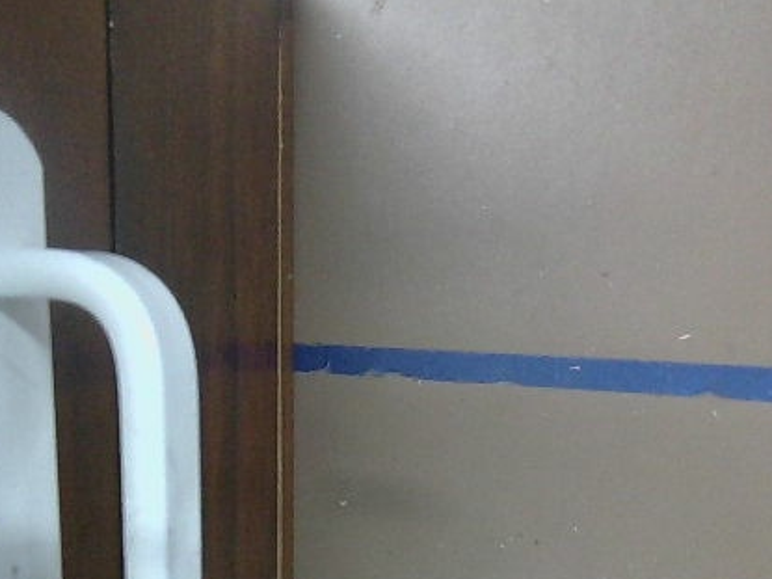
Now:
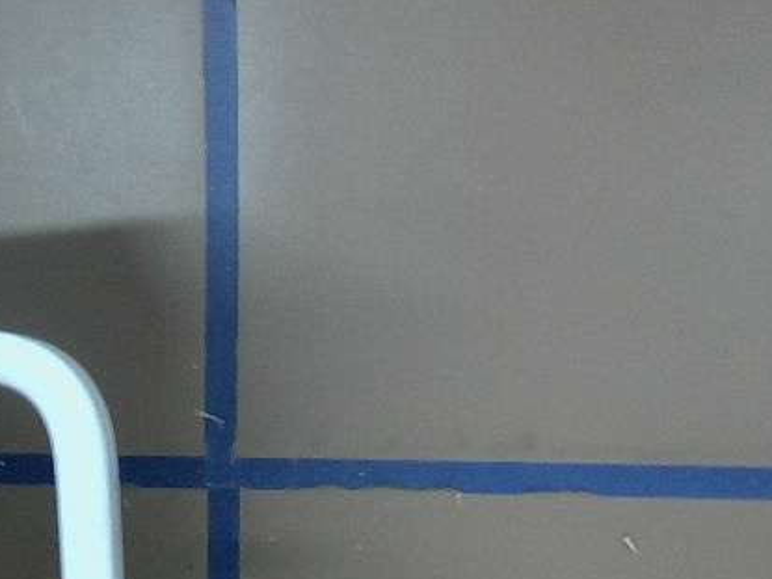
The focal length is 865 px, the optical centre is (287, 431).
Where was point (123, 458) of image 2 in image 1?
[716, 368]
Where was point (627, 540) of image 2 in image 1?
out of view
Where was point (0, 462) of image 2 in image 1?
[576, 367]
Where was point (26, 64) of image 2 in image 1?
out of view
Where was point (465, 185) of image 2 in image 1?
out of view
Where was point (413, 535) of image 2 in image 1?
out of view
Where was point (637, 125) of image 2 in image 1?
out of view
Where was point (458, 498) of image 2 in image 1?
out of view
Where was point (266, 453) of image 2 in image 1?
out of view
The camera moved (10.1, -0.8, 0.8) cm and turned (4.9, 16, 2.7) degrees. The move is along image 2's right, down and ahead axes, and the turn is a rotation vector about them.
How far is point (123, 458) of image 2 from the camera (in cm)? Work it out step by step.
Match in image 1: (716, 368)
Lens distortion: small
Corrected for the turn = (716, 368) rotated by (-4.9, -16, -2.7) degrees = (443, 432)
Disparity in x = 443 − 123 = 320 px
Pixels from centre = 443 − 287 = 156 px
Depth = (focal length × move right − pixels from centre × move ahead) ÷ disparity = (865 × 10.1 − 156 × 0.8) ÷ 320 = (8736.5 − 124.8) ÷ 320 = 8611.7 ÷ 320 = 26.9 cm
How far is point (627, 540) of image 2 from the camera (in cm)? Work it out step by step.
Match in image 1: out of view, so can't triangulate
Depth ≈ 25.9 cm
